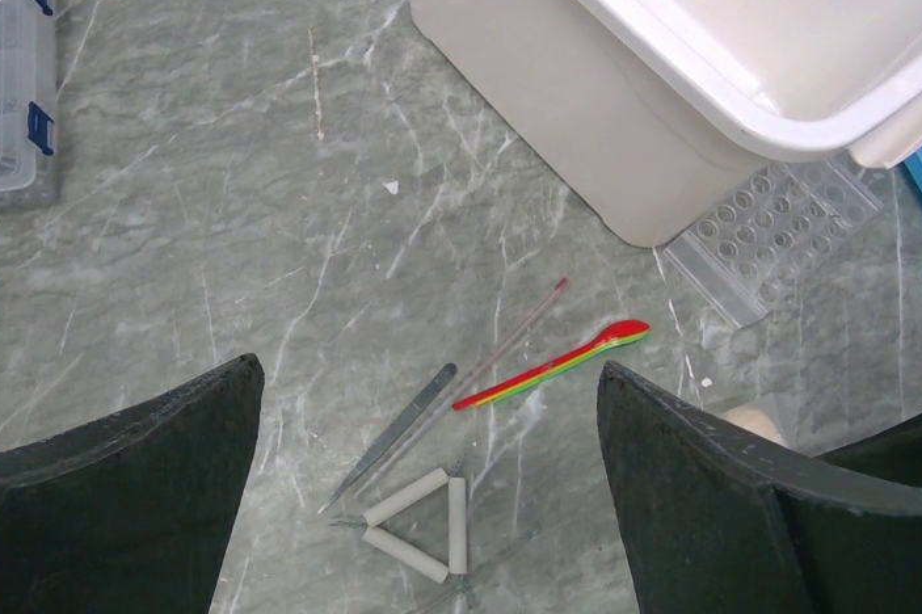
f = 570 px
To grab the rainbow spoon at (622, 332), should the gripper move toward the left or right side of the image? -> right
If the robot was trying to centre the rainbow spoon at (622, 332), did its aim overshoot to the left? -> yes
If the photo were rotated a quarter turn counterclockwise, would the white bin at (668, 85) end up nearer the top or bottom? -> top
